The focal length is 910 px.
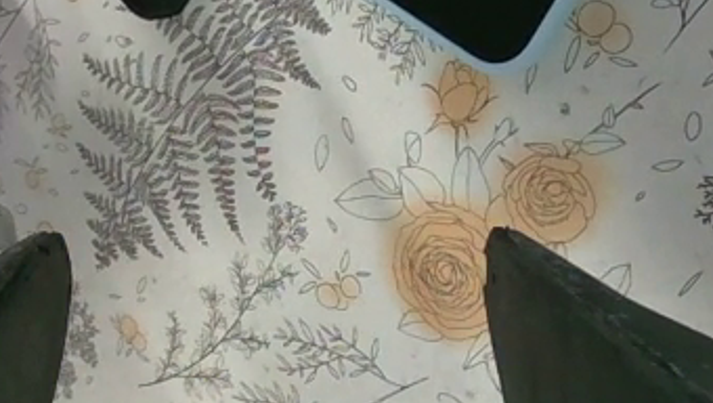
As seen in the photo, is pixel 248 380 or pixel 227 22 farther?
pixel 248 380

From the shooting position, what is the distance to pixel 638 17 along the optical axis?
240 millimetres

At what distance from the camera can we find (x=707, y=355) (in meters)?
0.097

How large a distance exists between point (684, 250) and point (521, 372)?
0.132 metres

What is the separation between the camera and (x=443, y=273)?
288 millimetres

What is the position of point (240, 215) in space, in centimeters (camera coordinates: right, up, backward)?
(-4.3, -0.5, -32.9)

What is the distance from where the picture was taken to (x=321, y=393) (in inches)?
12.79

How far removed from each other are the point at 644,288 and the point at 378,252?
0.276 feet

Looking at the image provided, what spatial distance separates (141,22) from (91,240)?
99 mm

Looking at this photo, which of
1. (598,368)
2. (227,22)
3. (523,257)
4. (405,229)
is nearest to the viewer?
(598,368)

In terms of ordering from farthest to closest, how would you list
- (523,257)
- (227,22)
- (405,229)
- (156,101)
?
(156,101) > (227,22) > (405,229) > (523,257)

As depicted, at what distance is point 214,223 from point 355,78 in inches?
3.31

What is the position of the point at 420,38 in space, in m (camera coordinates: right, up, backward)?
(0.019, 0.049, -0.275)

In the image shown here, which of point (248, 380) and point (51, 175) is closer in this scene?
point (248, 380)

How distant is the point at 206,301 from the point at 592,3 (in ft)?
0.596

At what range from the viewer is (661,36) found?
0.782ft

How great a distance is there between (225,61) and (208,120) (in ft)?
0.077

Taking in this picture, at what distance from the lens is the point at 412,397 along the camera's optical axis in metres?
0.304

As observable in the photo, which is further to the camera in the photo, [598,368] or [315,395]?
[315,395]

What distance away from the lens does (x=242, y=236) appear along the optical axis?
33.0 centimetres

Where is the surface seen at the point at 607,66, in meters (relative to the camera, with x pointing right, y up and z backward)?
(0.066, 0.037, -0.247)

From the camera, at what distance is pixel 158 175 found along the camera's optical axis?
1.139ft

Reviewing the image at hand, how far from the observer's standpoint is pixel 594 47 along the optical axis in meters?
0.248
